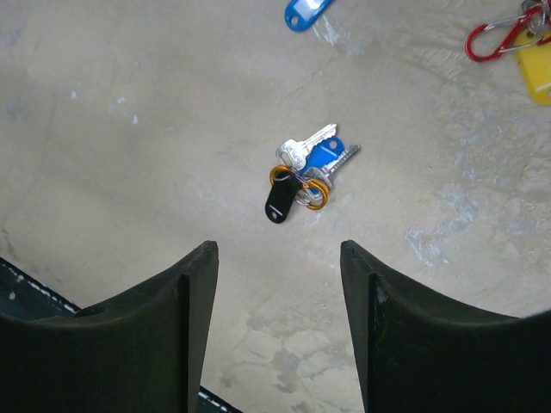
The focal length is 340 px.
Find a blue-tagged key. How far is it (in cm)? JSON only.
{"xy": [328, 151], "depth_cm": 26.0}
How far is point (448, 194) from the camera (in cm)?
24.4
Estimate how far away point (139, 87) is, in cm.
29.6
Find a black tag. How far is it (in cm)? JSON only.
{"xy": [286, 187], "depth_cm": 26.8}
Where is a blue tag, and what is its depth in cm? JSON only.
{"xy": [308, 13], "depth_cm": 24.0}
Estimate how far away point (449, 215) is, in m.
0.247
